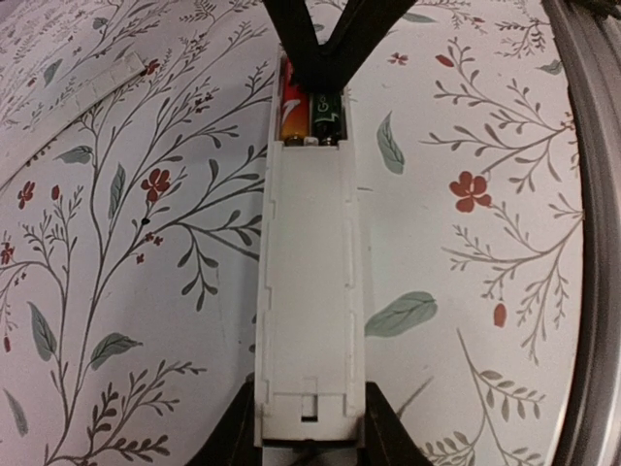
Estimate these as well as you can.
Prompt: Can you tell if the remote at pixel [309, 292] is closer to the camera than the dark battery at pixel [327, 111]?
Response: yes

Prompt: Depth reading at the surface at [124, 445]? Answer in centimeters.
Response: approximately 9.3 cm

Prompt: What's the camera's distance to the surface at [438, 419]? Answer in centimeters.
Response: approximately 9.1 cm

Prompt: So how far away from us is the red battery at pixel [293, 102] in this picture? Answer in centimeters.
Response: approximately 11.4 cm

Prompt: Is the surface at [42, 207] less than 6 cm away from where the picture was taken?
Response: no

